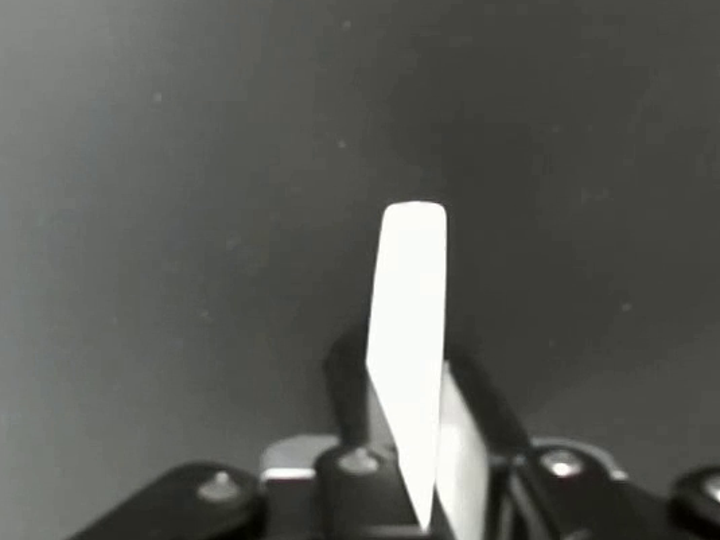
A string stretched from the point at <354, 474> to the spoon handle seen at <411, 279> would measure 4.2cm.
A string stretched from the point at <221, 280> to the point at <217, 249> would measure 0.6cm.
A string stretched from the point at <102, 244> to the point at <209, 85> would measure 3.2cm.
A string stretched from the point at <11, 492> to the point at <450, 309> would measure 8.8cm.
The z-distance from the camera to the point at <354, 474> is 12.5cm.
